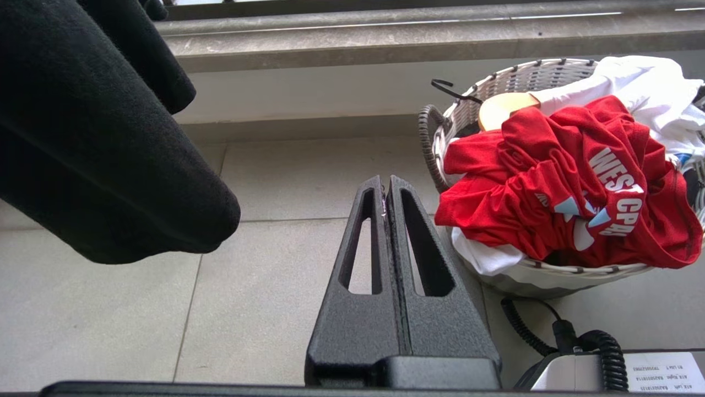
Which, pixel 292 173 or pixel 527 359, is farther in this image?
pixel 292 173

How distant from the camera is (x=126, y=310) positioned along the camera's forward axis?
741 mm

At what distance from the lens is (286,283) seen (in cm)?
75.5

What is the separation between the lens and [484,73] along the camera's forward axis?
0.760m

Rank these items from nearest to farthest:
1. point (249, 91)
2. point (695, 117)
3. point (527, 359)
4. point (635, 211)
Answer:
point (635, 211)
point (695, 117)
point (527, 359)
point (249, 91)

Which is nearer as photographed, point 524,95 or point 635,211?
point 635,211

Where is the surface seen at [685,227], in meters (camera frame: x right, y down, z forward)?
(0.373, 0.029, 0.391)

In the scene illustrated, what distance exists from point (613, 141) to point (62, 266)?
1.039 m

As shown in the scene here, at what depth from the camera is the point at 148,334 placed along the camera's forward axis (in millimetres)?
713

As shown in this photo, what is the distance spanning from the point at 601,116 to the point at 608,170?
4.75 inches

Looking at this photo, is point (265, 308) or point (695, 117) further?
point (265, 308)

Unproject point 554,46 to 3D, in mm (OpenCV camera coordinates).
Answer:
(408, -309, 704)

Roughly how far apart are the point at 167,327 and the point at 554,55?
0.955m

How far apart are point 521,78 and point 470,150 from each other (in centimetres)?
22.4

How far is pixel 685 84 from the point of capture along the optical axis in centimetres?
47.7

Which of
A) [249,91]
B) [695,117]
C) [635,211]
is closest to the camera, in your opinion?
[635,211]

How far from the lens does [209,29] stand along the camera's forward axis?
0.758 m

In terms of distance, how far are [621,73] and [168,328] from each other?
90.1 centimetres

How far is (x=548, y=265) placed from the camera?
0.404 meters

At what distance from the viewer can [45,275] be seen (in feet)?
2.601

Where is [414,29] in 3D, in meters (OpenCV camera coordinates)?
(0.132, -0.352, 0.727)

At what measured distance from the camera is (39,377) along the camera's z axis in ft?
2.243

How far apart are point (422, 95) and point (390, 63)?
126mm
